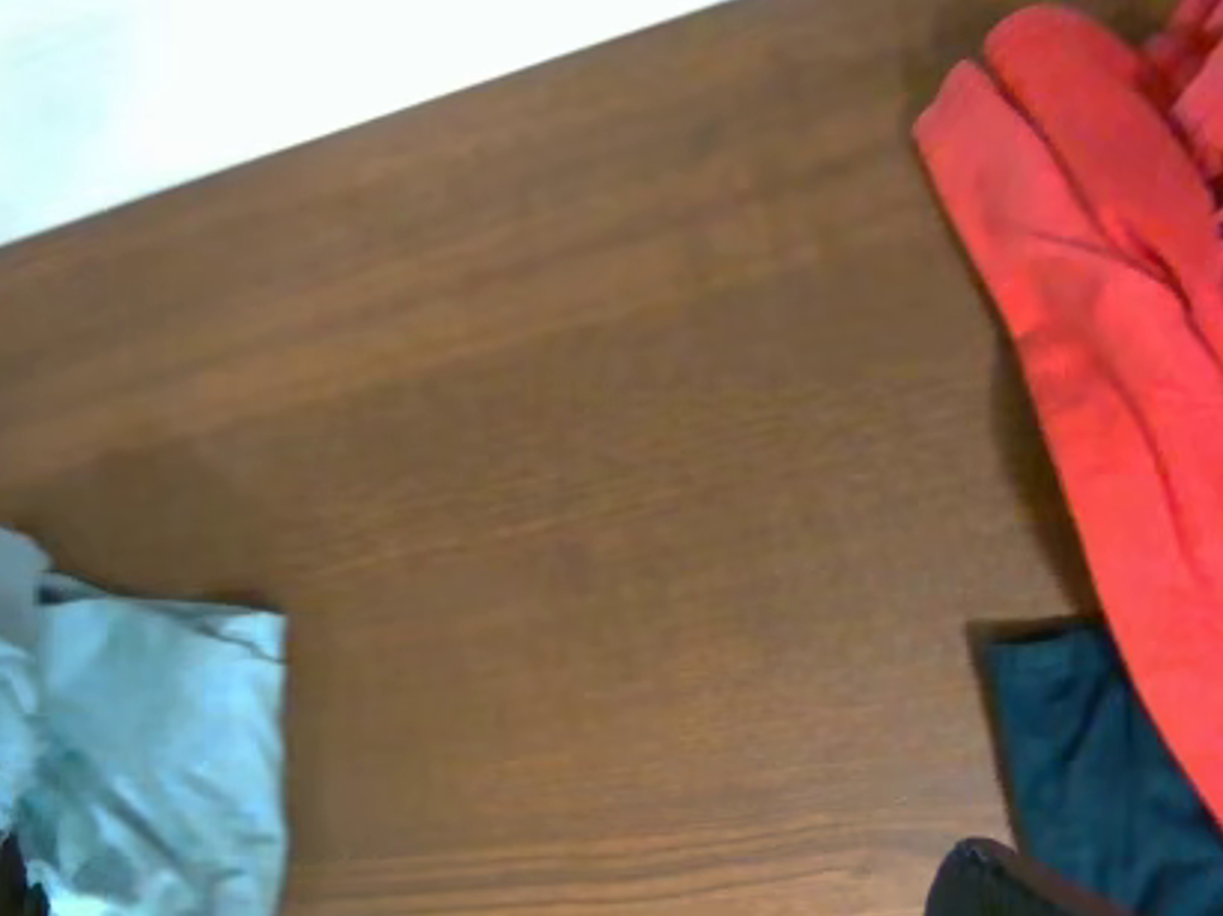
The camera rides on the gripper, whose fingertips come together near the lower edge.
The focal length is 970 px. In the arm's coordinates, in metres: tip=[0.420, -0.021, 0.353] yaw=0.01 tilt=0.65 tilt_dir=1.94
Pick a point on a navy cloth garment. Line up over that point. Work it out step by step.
Navy cloth garment: pixel (1117, 822)
Spot straight below the gripper: (684, 744)
Error right in the image: about 0.168 m
Error up in the image: about -0.027 m
Image right, in the arm's axes = (cos(yaw), sin(yaw)) = (cos(0.01), sin(0.01)) = (1.000, 0.010)
Image up, in the arm's axes = (-sin(yaw), cos(yaw)) = (-0.010, 1.000)
Move = error right * image right + error up * image up = 0.168 * (1.000, 0.010) + (-0.027) * (-0.010, 1.000) = (0.168, -0.025) m
Goal = tip + move = (0.420, -0.021) + (0.168, -0.025) = (0.588, -0.046) m
Length of the move = sqrt(0.168^2 + (-0.025)^2) = 0.170 m
Lined up already (within 0.02 m)? 0.170 >= 0.02, so no
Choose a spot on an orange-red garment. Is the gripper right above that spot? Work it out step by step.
Orange-red garment: pixel (1188, 180)
Spot straight below the gripper: (684, 744)
Error right in the image: about 0.203 m
Error up in the image: about 0.222 m
Image right, in the arm's axes = (cos(yaw), sin(yaw)) = (cos(0.01), sin(0.01)) = (1.000, 0.010)
Image up, in the arm's axes = (-sin(yaw), cos(yaw)) = (-0.010, 1.000)
Move = error right * image right + error up * image up = 0.203 * (1.000, 0.010) + 0.222 * (-0.010, 1.000) = (0.201, 0.224) m
Goal = tip + move = (0.420, -0.021) + (0.201, 0.224) = (0.621, 0.203) m
Length of the move = sqrt(0.201^2 + 0.224^2) = 0.301 m
Lined up (within 0.02 m)? 0.301 >= 0.02, so no
